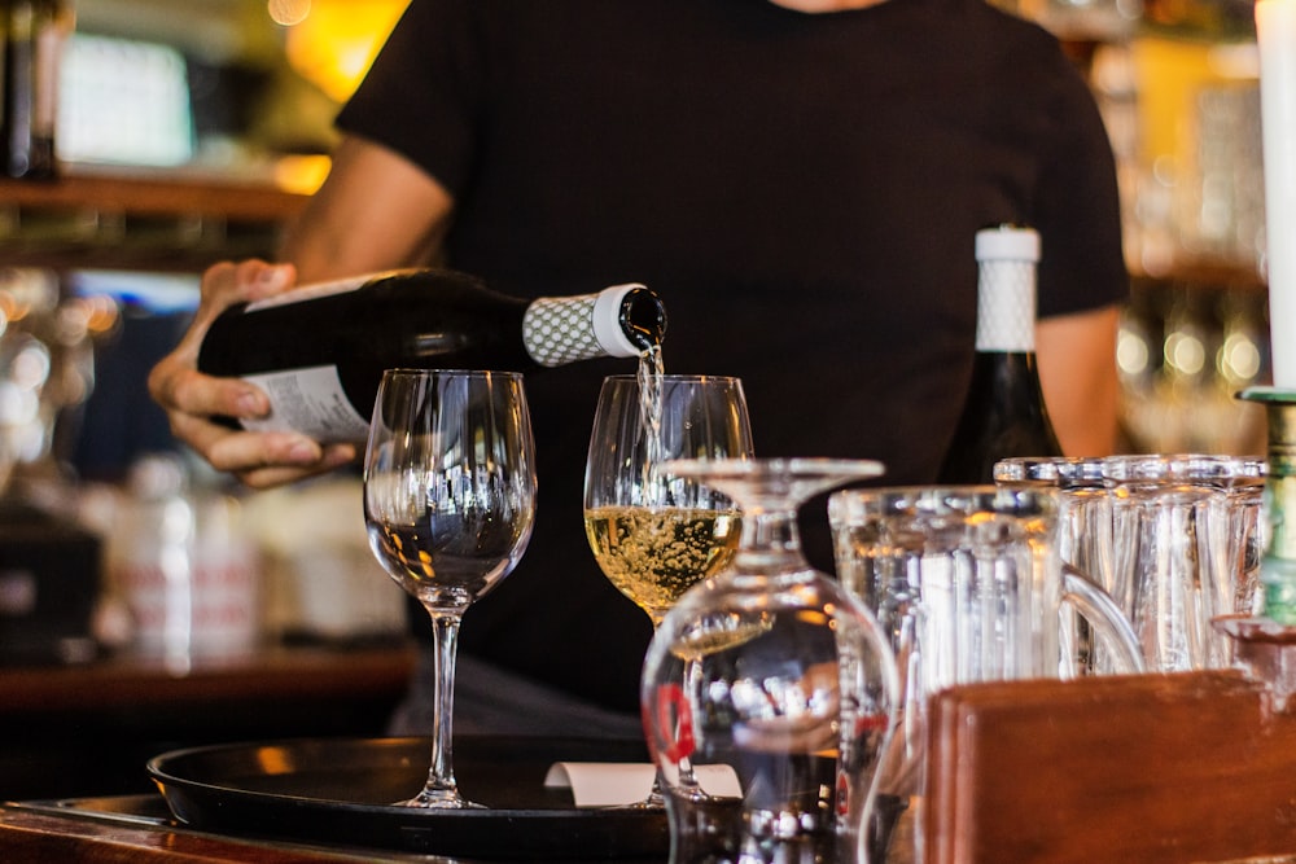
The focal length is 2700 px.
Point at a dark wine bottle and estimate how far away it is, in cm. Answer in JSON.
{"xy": [408, 332], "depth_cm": 153.6}
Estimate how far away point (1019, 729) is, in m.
1.021
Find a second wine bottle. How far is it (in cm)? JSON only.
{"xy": [1002, 363], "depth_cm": 152.5}
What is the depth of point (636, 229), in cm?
168.6
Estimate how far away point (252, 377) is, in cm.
153.5
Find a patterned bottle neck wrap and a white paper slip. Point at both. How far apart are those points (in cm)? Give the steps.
Patterned bottle neck wrap: pixel (578, 328), depth ≈ 135.5 cm
White paper slip: pixel (627, 783), depth ≈ 125.8 cm
Difference across the image ≈ 21.7 cm
Depth difference = 135.5 − 125.8 = 9.7 cm
Distance = √(difference across the image² + depth difference²) = √(21.7² + 9.7²) = 23.8 cm
